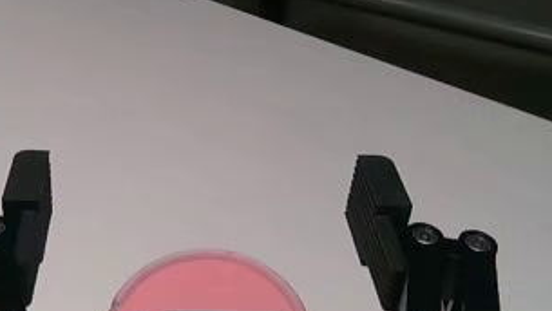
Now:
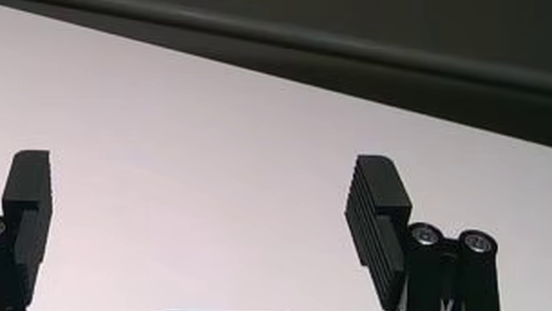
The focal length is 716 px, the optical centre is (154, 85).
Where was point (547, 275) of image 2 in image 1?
out of view
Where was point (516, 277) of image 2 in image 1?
out of view
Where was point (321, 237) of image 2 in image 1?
out of view
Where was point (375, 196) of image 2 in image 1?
on the gripper
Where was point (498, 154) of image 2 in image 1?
out of view
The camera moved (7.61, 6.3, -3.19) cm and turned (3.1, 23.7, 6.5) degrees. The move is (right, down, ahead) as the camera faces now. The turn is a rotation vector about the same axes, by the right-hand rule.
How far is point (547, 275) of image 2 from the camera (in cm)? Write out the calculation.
In image 1: out of view, so can't triangulate
Depth by eye ≈ 31.7 cm
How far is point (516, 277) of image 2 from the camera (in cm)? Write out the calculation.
In image 1: out of view, so can't triangulate
Depth by eye ≈ 31.3 cm
